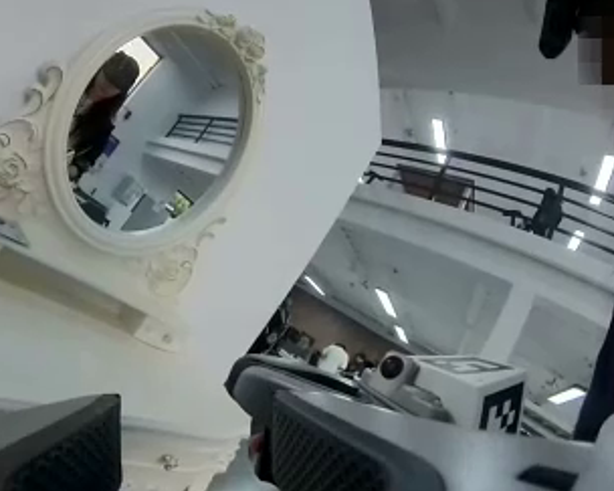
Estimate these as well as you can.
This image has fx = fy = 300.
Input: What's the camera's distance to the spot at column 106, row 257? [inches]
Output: About 24.5 in from the camera.
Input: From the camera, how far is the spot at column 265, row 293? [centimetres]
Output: The camera is 120.1 cm from the spot at column 265, row 293.
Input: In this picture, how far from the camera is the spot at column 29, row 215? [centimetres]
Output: Roughly 44.6 cm from the viewpoint.
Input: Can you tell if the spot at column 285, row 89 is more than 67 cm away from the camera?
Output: Yes.
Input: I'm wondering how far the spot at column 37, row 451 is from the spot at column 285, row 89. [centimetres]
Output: I get 101.2 cm.
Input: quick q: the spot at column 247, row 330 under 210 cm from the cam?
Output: Yes.
